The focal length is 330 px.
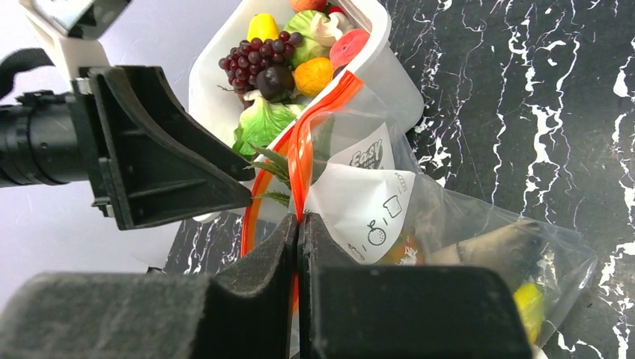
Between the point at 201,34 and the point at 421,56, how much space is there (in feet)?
2.007

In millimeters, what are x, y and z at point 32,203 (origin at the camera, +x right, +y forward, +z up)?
(-548, 617, -40)

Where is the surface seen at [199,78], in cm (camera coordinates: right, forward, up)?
(-22.5, 61.5, 19.8)

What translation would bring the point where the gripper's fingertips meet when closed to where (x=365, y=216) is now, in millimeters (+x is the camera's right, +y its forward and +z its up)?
(32, 14, 0)

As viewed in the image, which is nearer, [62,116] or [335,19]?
[62,116]

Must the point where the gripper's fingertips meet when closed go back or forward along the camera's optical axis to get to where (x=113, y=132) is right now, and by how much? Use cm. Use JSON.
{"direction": "forward", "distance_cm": 3.8}

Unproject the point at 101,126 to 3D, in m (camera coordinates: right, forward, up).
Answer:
(-0.137, 0.203, 0.035)

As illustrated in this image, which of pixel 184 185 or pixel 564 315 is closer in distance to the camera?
pixel 184 185

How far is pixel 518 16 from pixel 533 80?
0.303 ft

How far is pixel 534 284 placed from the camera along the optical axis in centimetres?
26.1

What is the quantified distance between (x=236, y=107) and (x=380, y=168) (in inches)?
20.35

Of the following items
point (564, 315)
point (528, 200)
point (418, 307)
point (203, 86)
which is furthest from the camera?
point (203, 86)

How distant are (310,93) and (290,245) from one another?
0.445 metres

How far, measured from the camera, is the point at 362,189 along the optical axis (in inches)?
6.46

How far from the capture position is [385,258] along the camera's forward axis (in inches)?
6.54

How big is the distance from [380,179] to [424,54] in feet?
1.113

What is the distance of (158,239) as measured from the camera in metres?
0.781

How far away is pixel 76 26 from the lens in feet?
0.620

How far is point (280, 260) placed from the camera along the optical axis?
89 mm

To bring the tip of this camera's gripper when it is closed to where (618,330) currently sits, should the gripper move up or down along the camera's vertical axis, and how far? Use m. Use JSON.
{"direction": "down", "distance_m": 0.085}

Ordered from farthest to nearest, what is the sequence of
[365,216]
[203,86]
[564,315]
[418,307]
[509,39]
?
[203,86] → [509,39] → [564,315] → [365,216] → [418,307]

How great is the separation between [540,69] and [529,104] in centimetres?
4.0

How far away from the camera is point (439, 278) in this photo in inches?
1.31

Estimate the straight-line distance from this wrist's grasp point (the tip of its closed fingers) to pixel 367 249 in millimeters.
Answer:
39

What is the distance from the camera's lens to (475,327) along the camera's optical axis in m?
0.030

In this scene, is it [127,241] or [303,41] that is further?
[127,241]

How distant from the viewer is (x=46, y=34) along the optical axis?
186 mm
